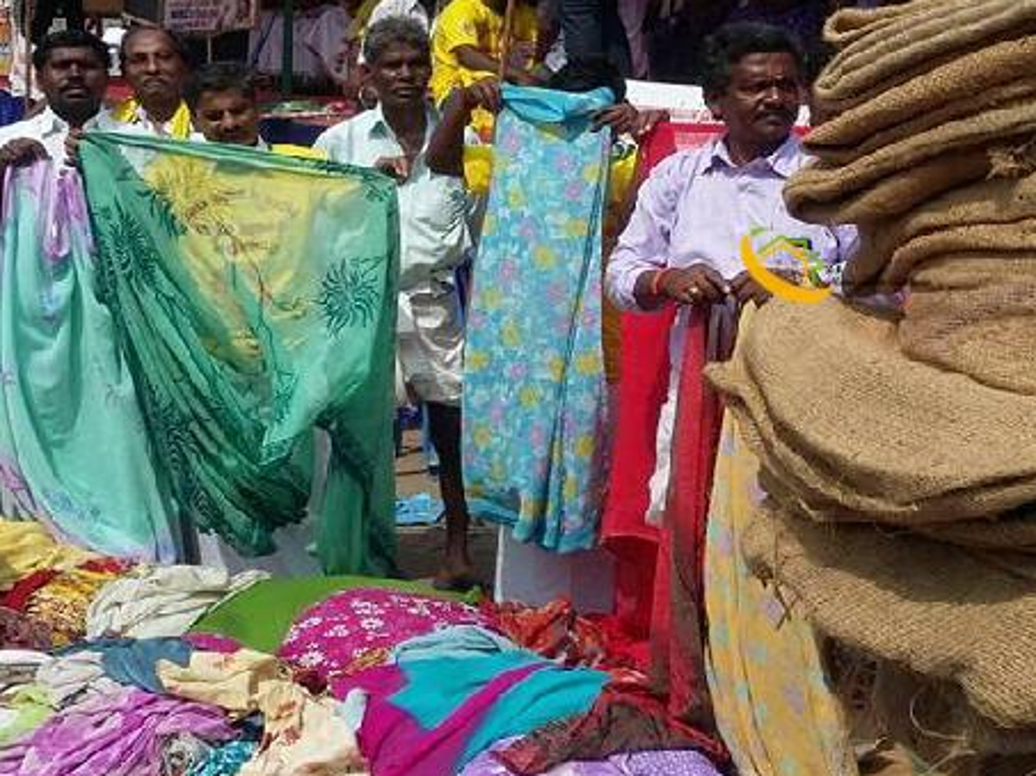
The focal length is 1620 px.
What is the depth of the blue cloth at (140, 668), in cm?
384.6
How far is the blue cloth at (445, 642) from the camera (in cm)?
396.8
